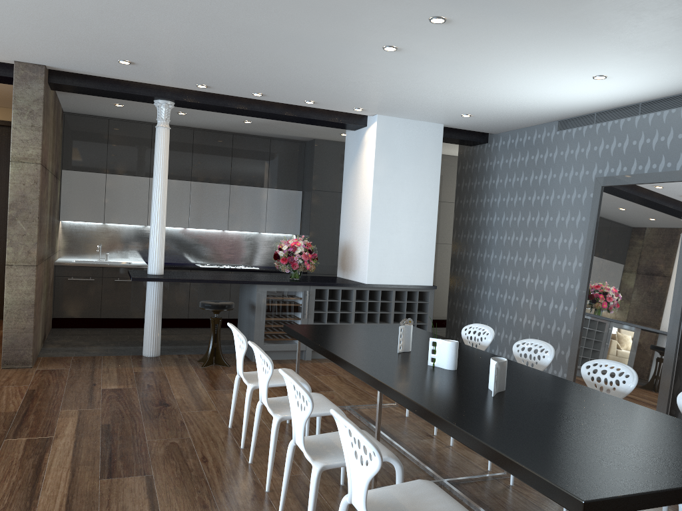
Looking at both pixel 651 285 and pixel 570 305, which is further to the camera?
pixel 570 305

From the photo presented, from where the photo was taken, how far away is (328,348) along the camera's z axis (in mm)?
4097

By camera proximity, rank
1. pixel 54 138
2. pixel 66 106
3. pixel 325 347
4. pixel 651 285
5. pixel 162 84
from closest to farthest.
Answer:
pixel 325 347
pixel 651 285
pixel 162 84
pixel 54 138
pixel 66 106

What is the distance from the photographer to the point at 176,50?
503 cm

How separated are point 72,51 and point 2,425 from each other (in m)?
3.19

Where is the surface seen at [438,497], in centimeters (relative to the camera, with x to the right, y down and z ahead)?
(41, 101, 247)

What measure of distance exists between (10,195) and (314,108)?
11.2 ft

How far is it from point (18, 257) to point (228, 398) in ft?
8.40

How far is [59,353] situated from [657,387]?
6.10 metres

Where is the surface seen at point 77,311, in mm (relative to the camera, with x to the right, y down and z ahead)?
(-3617, 773, 8110)

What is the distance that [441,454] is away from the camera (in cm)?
423

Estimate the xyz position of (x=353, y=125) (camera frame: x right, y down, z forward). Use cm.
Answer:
(15, -163, 739)

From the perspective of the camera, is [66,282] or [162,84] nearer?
[162,84]

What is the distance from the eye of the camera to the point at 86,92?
6.45m

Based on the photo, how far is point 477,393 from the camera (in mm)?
3121

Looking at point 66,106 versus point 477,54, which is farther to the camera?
point 66,106

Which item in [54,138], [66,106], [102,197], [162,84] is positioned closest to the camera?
[162,84]

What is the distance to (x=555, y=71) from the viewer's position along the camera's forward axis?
494 cm

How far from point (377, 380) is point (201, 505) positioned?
3.87ft

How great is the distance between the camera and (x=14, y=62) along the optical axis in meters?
5.69

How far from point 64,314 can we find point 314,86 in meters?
4.80

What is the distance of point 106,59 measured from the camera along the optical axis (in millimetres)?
5439

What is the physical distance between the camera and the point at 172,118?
27.1 feet
